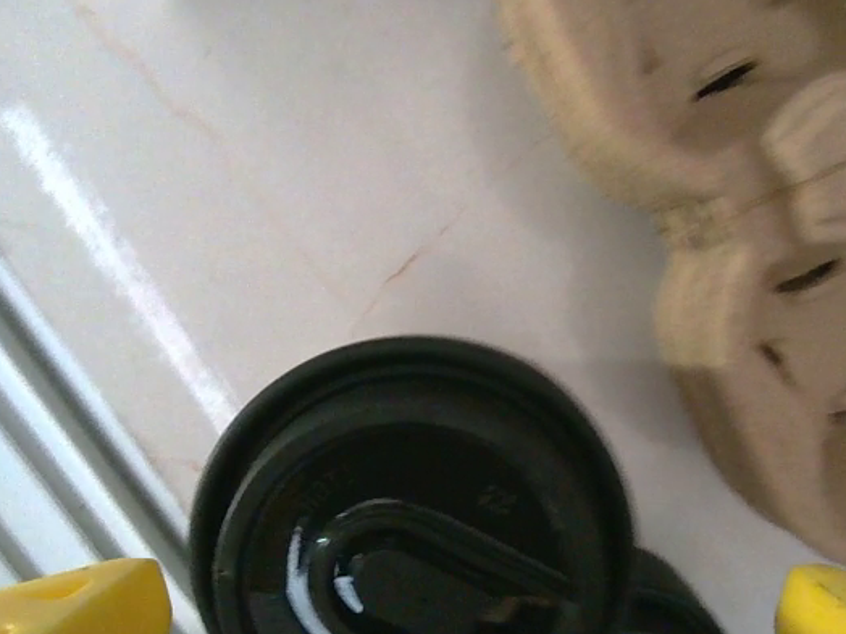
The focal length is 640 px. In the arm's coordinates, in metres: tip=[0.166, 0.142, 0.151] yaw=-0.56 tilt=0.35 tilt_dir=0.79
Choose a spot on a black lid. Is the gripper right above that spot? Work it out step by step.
Black lid: pixel (410, 526)
Where the gripper would land: (463, 541)
Error right in the image ≈ -0.010 m
Error up in the image ≈ 0.003 m
Image right, in the arm's axes = (cos(yaw), sin(yaw)) = (cos(-0.56), sin(-0.56)) = (0.847, -0.531)
Image up, in the arm's axes = (-sin(yaw), cos(yaw)) = (0.531, 0.847)
Move = error right × image right + error up × image up = -0.010 × (0.847, -0.531) + 0.003 × (0.531, 0.847) = (-0.007, 0.008) m
Goal = tip + move = (0.166, 0.142) + (-0.007, 0.008) = (0.159, 0.150) m
Length of the move = √((-0.007)² + 0.008²) = 0.011 m
Lined up (within 0.02 m)? 0.011 < 0.02, so yes
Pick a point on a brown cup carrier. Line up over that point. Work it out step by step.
Brown cup carrier: pixel (795, 118)
Where the gripper would land: (463, 541)
Error right in the image ≈ 0.080 m
Error up in the image ≈ 0.085 m
Image right, in the arm's axes = (cos(yaw), sin(yaw)) = (cos(-0.56), sin(-0.56)) = (0.847, -0.531)
Image up, in the arm's axes = (-sin(yaw), cos(yaw)) = (0.531, 0.847)
Move = error right × image right + error up × image up = 0.080 × (0.847, -0.531) + 0.085 × (0.531, 0.847) = (0.113, 0.030) m
Goal = tip + move = (0.166, 0.142) + (0.113, 0.030) = (0.279, 0.172) m
Length of the move = √(0.113² + 0.030²) = 0.117 m
Lined up before moving (within 0.02 m)? 0.117 ≥ 0.02, so no
